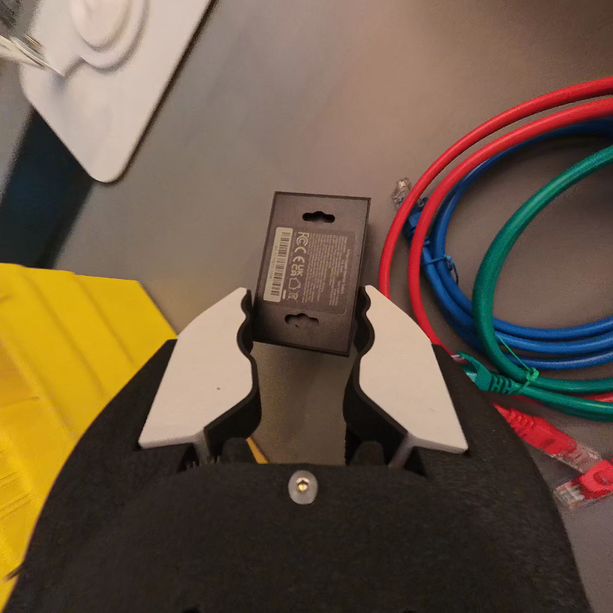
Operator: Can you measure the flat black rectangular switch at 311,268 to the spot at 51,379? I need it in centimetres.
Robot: 13.9 centimetres
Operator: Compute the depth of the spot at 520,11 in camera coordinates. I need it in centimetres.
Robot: 12.5 centimetres
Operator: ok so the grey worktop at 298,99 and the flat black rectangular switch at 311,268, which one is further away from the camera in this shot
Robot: the grey worktop
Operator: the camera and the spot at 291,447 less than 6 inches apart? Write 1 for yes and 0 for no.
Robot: 0
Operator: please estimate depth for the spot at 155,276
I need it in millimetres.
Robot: 225 millimetres
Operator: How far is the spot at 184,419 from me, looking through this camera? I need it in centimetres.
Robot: 6.5 centimetres
